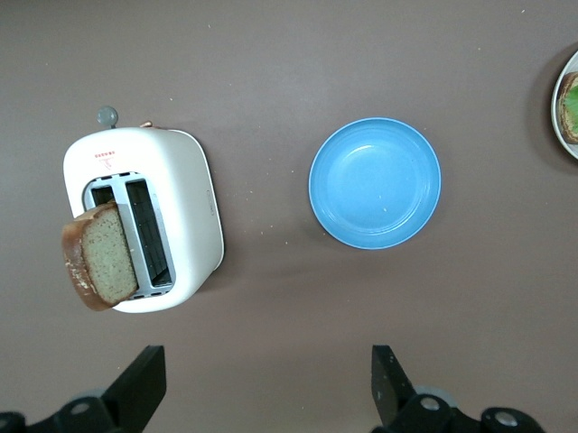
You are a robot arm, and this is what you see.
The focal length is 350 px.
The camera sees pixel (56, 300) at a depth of 600 mm.
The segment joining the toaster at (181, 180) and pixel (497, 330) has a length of 565 mm.
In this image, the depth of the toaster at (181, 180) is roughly 420 mm.
